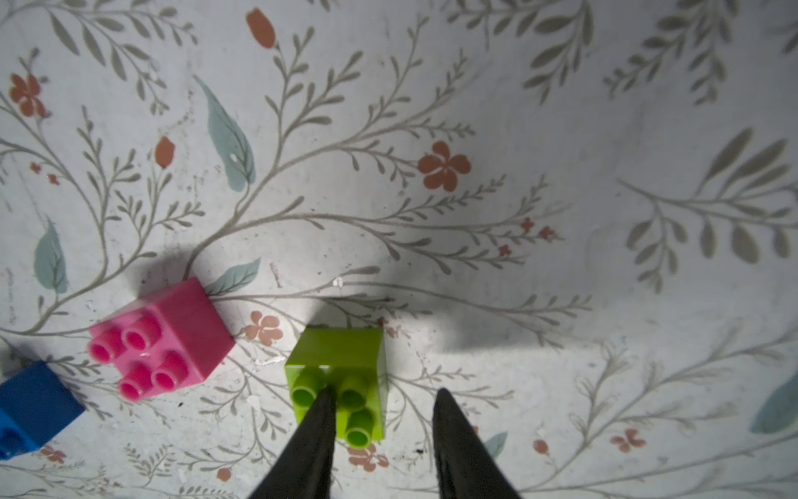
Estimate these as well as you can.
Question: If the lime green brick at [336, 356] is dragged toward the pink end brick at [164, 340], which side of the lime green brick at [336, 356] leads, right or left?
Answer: left

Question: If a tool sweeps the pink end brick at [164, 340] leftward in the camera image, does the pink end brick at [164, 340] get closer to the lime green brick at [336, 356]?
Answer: no

